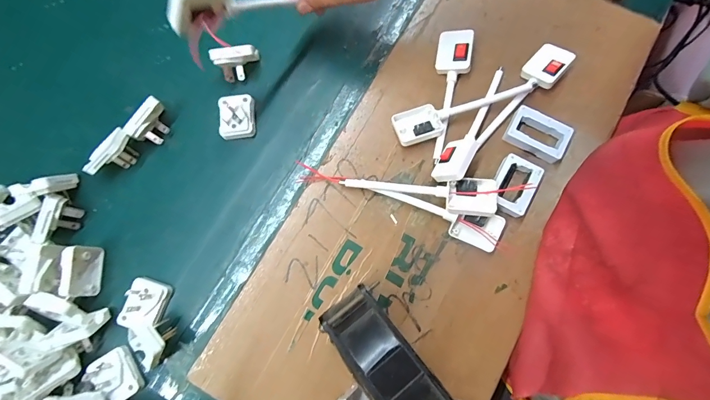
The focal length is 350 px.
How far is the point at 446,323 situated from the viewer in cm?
34.9

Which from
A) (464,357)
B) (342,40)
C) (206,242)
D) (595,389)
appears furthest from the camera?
(342,40)

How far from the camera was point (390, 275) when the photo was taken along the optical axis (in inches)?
14.18

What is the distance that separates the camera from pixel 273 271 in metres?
0.362

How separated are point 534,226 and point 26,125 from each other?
577mm

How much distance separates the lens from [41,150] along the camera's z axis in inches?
15.46

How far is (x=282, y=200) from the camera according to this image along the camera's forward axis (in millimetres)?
382

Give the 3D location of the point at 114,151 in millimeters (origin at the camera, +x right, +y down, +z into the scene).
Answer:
(-248, -49, 362)

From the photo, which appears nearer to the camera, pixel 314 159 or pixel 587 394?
pixel 587 394

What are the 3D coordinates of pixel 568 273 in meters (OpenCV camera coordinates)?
(0.189, 0.065, 0.311)

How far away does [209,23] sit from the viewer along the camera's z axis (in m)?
0.302

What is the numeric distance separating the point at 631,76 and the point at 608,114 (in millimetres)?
53

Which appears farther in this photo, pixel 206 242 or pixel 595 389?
pixel 206 242

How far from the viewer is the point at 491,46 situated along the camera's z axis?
0.407 metres

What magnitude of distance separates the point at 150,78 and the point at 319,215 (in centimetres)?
25.9

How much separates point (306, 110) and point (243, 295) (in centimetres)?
21.3

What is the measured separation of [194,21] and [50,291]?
11.57 inches

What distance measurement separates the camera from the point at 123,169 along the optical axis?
1.271 ft

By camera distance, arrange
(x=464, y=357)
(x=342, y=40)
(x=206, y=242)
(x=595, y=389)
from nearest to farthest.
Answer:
(x=595, y=389) → (x=464, y=357) → (x=206, y=242) → (x=342, y=40)

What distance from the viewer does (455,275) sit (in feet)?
1.183

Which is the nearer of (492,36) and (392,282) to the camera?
(392,282)

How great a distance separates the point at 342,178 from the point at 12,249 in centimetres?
34.4

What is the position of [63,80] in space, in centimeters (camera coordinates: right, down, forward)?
(-33.9, -14.0, 40.9)
